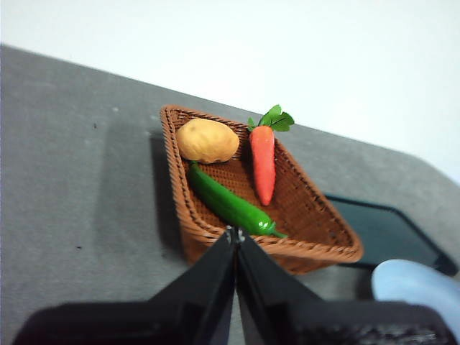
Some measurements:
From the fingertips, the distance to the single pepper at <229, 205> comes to 8.7in.
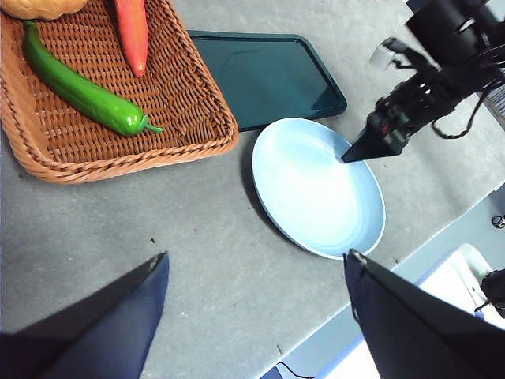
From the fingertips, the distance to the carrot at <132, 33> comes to 14.0in.
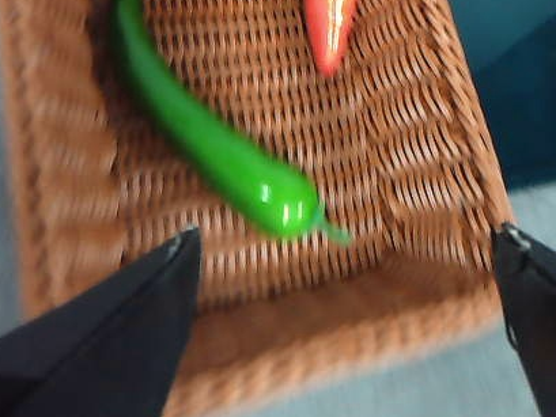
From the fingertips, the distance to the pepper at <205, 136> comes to 6.2in.
